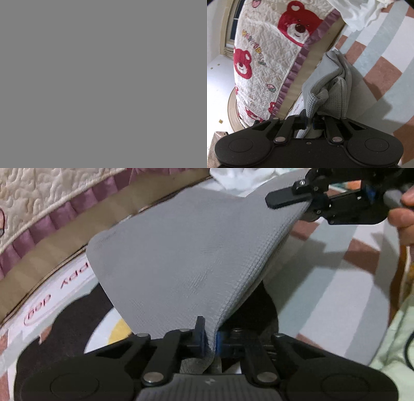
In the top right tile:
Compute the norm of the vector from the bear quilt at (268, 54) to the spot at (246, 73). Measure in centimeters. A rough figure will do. 25 centimeters.
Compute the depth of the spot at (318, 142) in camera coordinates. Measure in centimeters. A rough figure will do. 6 centimeters.
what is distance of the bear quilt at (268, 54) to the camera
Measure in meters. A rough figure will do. 0.46 meters.
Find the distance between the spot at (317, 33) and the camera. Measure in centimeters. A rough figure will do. 36 centimeters.
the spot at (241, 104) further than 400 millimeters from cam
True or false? True.
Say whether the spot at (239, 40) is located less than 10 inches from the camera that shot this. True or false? False.
